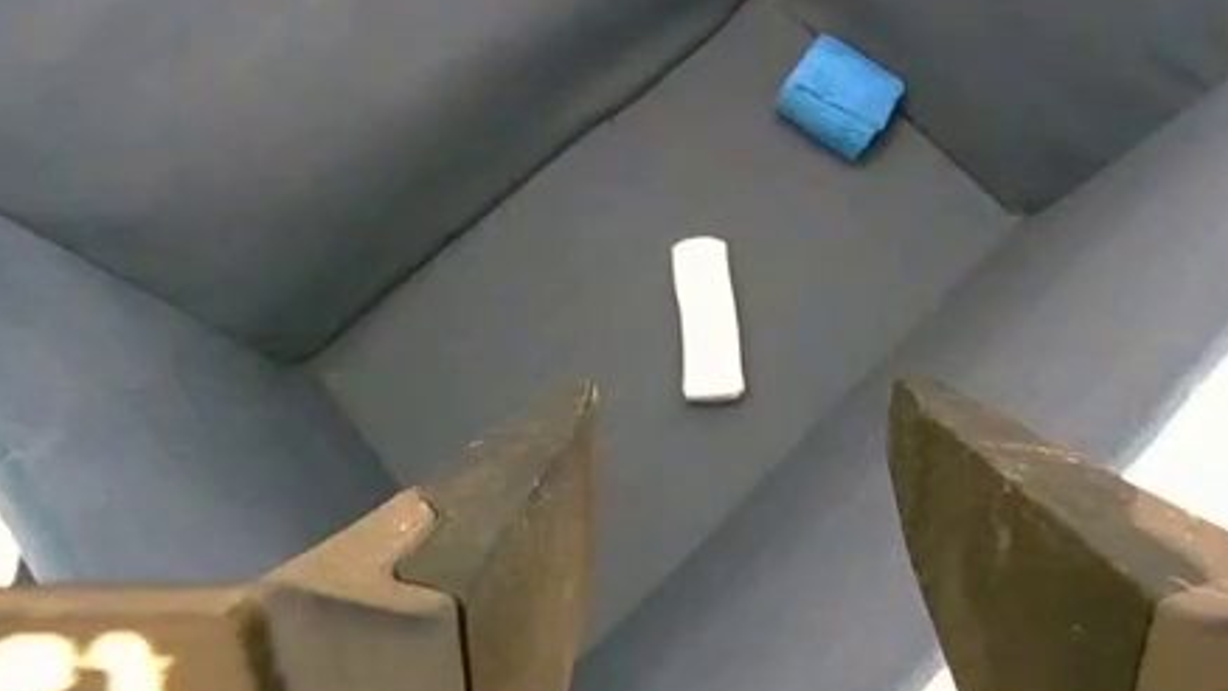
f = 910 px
Given a maximum jaw aperture of 1 inch, is the blue block at pixel (841, 94) narrow enough to be grasped between the jaws? -> No.
As the frame is displayed, does the white tube sit down or up from the blue block at pixel (841, 94)? -> Down.
Left or right: in which direction does the blue block at pixel (841, 94) need to move to be horizontally centred, with the camera kept still? -> Left.
